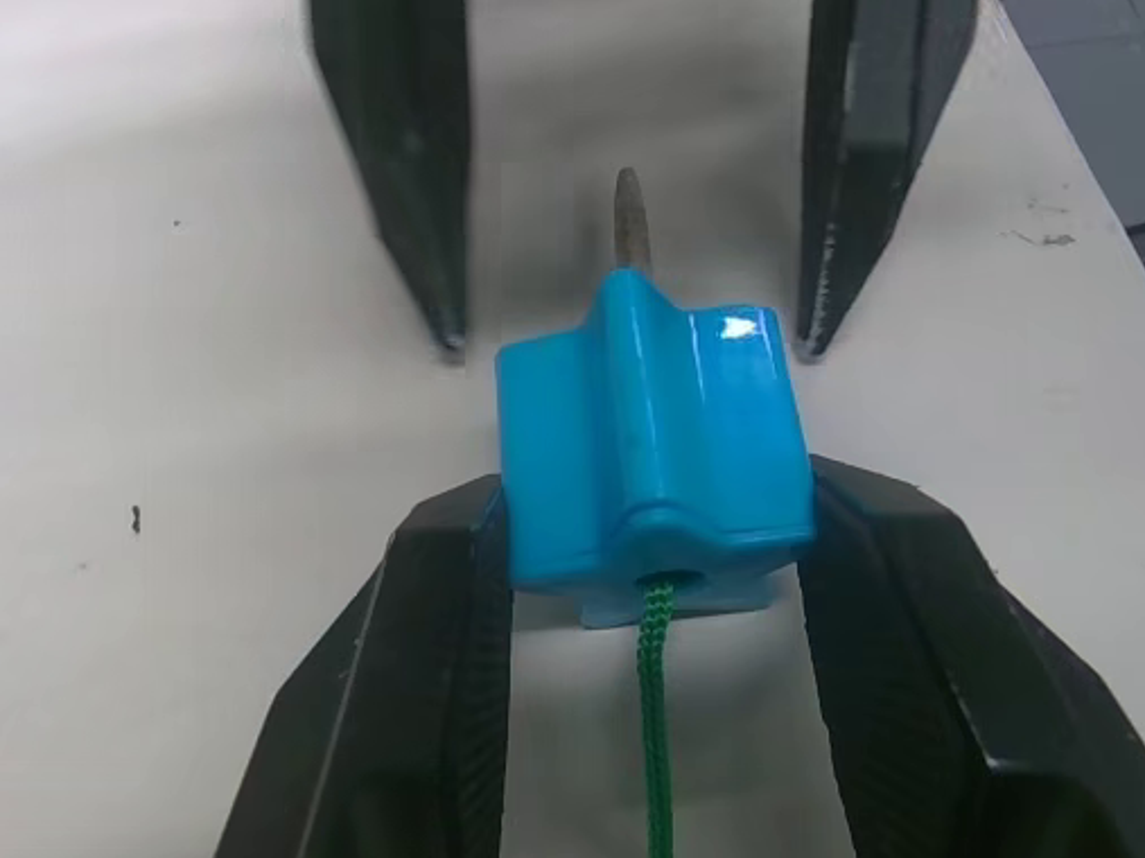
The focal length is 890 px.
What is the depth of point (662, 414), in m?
0.083
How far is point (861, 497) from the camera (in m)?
0.079
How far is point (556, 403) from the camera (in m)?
0.093
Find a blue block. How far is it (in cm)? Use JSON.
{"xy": [647, 439], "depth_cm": 8.1}
